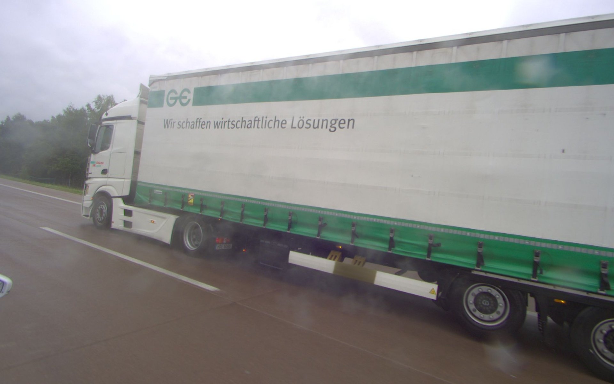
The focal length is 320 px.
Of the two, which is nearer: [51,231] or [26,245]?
[26,245]

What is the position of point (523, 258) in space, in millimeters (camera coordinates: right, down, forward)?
(2665, 686, 3916)

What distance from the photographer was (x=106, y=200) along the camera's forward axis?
27.9 feet

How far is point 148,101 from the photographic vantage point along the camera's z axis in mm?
7986

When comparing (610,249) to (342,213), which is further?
(342,213)

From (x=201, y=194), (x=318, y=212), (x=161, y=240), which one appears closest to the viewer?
(x=318, y=212)

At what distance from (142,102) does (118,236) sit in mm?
3372

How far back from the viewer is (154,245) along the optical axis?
732 centimetres

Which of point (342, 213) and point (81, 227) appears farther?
point (81, 227)

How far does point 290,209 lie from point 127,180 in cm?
507

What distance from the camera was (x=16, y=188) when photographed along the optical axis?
61.5 ft

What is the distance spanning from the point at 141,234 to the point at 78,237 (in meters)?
1.29

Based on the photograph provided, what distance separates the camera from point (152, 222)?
720cm

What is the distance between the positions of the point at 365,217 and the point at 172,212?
451 cm

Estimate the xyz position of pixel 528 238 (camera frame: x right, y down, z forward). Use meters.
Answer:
(2.70, 0.44, 3.86)

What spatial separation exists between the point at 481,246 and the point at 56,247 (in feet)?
24.3

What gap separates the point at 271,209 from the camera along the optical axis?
574cm

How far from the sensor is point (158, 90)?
779 centimetres

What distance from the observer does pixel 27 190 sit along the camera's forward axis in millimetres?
18065

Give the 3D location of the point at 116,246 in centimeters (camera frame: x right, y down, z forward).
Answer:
(-419, 96, 690)

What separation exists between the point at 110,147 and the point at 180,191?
302cm

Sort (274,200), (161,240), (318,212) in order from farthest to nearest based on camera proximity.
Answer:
(161,240) → (274,200) → (318,212)

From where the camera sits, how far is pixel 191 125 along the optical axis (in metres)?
7.00
